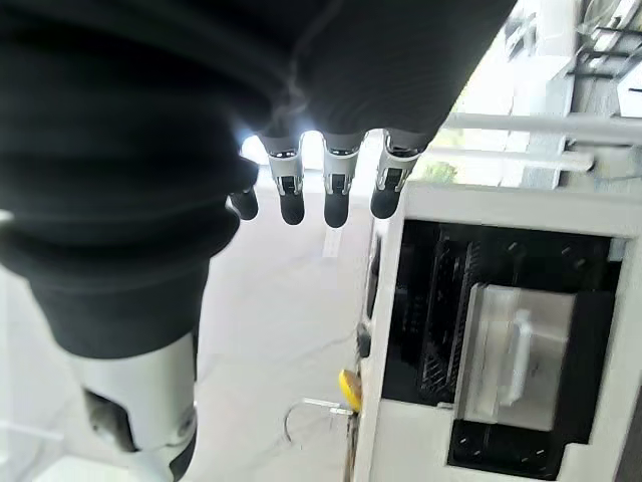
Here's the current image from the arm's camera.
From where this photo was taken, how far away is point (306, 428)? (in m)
About 1.570 m from the camera.

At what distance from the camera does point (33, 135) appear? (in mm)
The camera is 46 mm from point (33, 135).

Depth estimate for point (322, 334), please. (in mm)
Depth: 1489 mm.

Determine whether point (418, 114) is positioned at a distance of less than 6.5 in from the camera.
Yes

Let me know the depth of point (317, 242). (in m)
1.429 m.

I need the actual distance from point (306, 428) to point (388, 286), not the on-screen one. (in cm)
My estimate is 106.3 cm.

